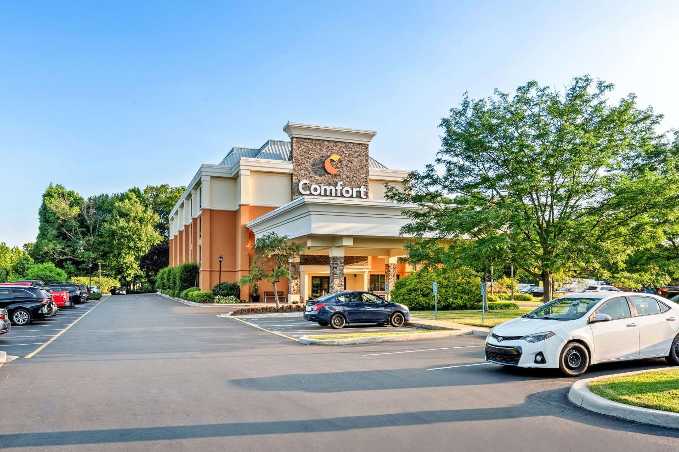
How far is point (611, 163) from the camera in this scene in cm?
1922

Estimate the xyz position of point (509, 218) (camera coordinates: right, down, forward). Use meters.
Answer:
(5.86, -0.25, 18.66)

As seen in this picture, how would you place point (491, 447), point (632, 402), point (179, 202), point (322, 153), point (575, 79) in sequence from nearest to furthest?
point (491, 447) → point (632, 402) → point (575, 79) → point (322, 153) → point (179, 202)

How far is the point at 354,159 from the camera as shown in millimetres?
43219

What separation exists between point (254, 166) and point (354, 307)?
25448 millimetres

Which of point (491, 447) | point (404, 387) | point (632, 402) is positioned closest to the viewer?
point (491, 447)

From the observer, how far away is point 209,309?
3600cm

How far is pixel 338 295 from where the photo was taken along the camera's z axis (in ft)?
69.8

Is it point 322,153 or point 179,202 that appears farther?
point 179,202

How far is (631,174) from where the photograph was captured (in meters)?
21.6

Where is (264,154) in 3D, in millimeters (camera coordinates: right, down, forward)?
(-6706, -6358, 48312)

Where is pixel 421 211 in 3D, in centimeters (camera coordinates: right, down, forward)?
(432, -77, 2842)

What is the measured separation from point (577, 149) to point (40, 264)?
232ft

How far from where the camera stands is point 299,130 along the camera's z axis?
41.4 m

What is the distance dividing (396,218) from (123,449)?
26.8 meters

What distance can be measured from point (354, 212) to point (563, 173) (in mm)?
13740

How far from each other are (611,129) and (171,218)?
222 ft

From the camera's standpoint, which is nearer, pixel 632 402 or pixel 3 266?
pixel 632 402

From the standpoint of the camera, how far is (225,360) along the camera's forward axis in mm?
12641

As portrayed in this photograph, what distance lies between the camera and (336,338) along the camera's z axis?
16.7 metres

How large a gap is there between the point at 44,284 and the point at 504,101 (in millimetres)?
43362

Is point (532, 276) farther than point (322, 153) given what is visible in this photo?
No

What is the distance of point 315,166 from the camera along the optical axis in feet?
141
